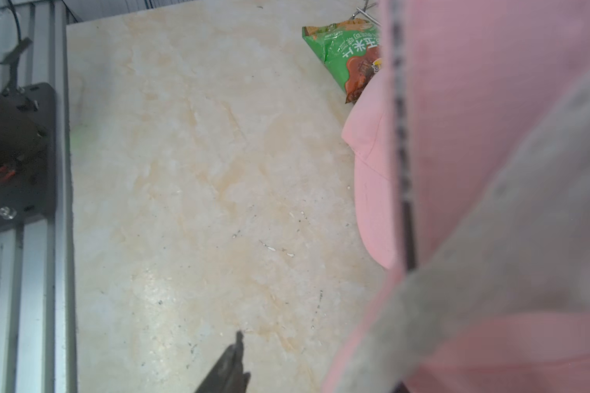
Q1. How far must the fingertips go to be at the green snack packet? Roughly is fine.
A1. about 353 millimeters

